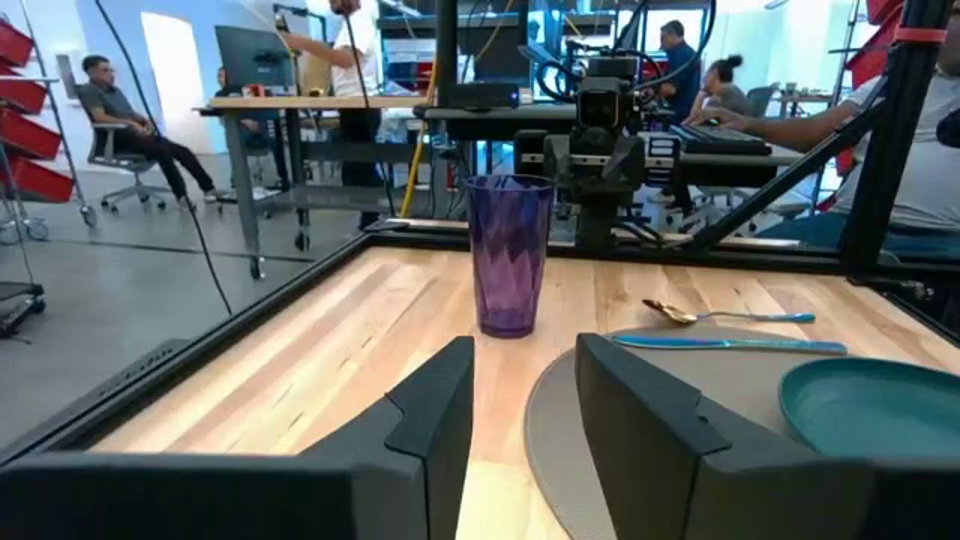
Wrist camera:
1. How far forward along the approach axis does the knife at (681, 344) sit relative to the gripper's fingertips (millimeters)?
~348 millimeters
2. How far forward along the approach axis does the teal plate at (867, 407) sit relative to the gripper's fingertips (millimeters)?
~230 millimeters
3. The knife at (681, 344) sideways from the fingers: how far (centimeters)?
right 19.2 centimeters
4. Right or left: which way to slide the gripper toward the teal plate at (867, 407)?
right
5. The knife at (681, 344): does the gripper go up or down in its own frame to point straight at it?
down
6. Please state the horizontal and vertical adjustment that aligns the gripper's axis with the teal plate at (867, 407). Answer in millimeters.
right 297 millimeters, then down 175 millimeters
